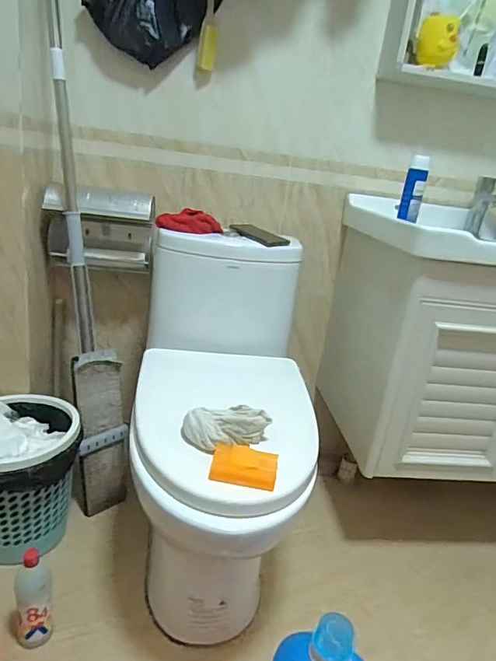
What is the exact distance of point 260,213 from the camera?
1.206 metres

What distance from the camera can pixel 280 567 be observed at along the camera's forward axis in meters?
1.037

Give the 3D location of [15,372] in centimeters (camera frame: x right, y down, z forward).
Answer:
(-53.7, 9.6, 106.5)

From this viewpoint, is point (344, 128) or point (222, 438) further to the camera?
point (344, 128)

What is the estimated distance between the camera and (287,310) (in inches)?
44.19

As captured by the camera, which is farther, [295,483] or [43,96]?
[43,96]

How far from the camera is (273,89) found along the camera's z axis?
1086 mm

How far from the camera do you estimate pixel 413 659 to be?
0.927m

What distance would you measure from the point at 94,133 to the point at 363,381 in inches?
33.68

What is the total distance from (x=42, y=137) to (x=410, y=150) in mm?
884

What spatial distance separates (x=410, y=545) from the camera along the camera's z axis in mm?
1208

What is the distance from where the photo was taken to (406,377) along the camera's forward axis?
90.3cm

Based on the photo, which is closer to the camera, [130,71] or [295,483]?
[295,483]

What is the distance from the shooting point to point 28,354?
1.068 meters

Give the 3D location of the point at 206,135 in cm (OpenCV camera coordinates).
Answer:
(-10.1, -47.2, 112.0)

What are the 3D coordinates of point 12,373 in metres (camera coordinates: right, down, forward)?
(-0.545, 0.100, 1.067)

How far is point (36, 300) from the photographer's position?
1.067 meters

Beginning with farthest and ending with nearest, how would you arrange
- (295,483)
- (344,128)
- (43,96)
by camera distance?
(344,128)
(43,96)
(295,483)

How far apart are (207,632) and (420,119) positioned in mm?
1223

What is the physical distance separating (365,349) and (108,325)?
687 millimetres

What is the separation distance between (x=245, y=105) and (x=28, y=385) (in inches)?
32.96

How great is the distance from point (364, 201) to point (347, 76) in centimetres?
29.1

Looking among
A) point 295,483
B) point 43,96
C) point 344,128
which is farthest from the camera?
point 344,128
